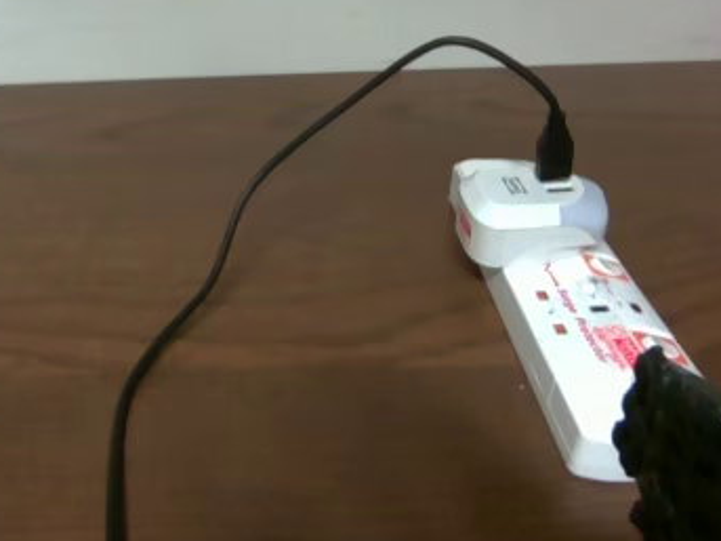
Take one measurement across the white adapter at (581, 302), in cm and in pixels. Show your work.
Actual span ≈ 6.7 cm
Edges: (510, 337), (632, 278)
Span in the image = √((632 - 510)² + (337 - 278)²) = 136 px
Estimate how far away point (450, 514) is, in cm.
25.2
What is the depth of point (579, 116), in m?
0.52
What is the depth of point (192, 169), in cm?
47.8
